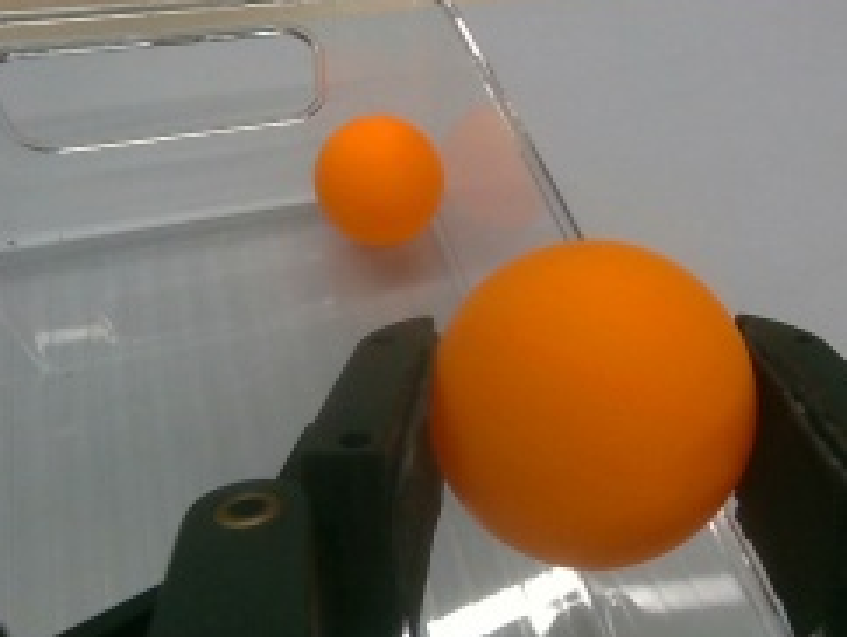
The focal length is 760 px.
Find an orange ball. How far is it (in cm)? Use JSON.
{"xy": [596, 386], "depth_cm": 7.0}
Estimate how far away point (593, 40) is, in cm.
34.3
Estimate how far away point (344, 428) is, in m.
0.08
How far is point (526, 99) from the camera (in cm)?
31.3
